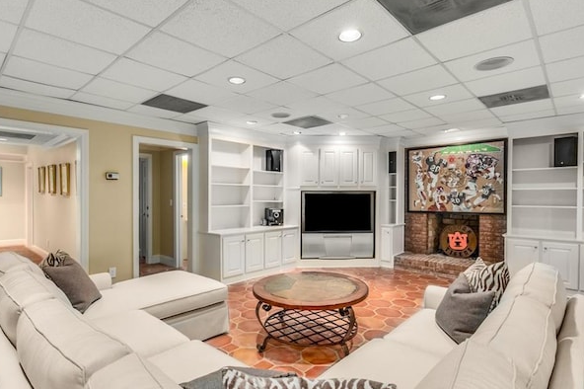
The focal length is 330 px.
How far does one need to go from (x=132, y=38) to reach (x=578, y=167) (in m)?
5.77

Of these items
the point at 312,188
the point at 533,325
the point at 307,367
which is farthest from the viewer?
the point at 312,188

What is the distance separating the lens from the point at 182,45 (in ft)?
8.18

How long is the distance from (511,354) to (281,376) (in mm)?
795

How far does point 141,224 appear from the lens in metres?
7.02

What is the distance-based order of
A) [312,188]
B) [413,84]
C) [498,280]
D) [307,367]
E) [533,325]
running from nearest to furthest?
[533,325], [498,280], [307,367], [413,84], [312,188]

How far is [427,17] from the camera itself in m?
2.13

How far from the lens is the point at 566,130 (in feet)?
15.8

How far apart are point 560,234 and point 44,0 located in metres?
6.61

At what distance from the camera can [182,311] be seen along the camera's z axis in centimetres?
294

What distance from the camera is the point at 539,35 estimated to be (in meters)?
2.36

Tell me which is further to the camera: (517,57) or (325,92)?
(325,92)

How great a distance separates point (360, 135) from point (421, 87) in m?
2.80

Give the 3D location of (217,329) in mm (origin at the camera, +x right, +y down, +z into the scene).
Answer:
(-730, 1316, 3239)

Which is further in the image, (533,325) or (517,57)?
(517,57)

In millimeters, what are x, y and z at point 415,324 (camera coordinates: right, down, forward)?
(882, 927, 2394)

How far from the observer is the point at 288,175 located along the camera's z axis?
6.49 m

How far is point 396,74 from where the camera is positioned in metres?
3.10

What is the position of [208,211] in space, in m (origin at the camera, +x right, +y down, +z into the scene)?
(-1.33, 0.28, 5.28)

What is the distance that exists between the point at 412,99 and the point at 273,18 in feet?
7.70

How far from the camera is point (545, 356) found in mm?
1199

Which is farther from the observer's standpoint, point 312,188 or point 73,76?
point 312,188

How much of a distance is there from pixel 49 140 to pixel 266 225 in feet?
14.3
